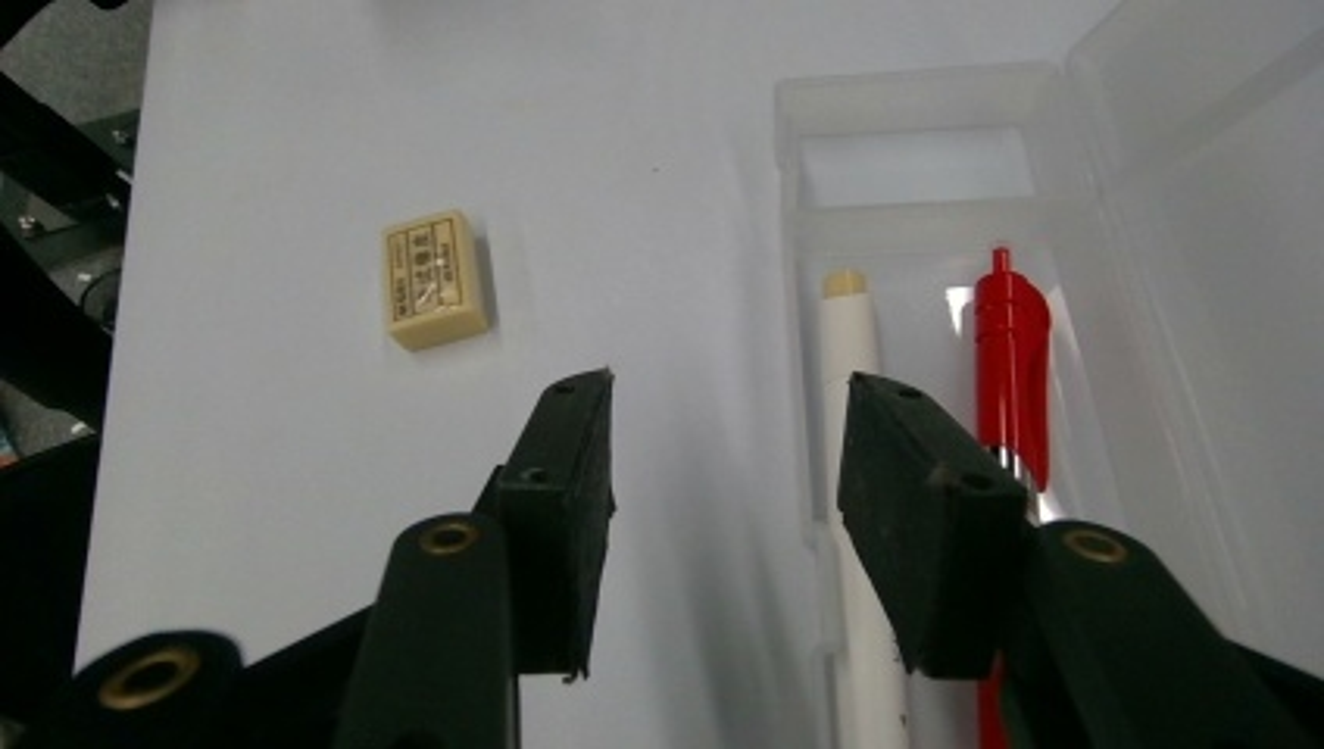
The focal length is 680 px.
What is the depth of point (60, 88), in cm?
136.0
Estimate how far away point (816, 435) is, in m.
0.158
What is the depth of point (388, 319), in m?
0.170
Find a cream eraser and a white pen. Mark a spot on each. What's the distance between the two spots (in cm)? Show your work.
Cream eraser: at (435, 285), depth ≈ 17.2 cm
White pen: at (866, 666), depth ≈ 12.7 cm
Offset in the image plane ≈ 12.3 cm
Depth offset = 17.2 - 12.7 = 4.5 cm
Distance = sqrt(offset in the image plane^2 + depth offset^2) = sqrt(12.3^2 + 4.5^2) = 13.1 cm
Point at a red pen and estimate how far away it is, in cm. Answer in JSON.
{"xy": [1013, 319], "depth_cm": 15.2}
